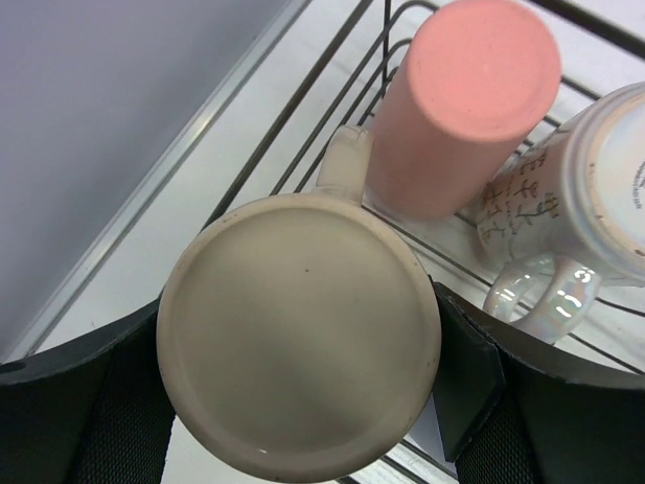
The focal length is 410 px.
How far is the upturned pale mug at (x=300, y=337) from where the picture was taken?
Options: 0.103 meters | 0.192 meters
0.103 meters
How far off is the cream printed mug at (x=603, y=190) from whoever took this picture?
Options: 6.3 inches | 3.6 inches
6.3 inches
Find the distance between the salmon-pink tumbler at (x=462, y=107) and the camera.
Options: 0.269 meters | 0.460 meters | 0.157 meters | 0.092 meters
0.157 meters
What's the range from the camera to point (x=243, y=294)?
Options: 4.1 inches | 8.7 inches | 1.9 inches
4.1 inches
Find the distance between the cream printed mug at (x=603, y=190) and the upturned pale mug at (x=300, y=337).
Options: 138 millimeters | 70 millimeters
138 millimeters
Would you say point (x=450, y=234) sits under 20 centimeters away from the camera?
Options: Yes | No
No
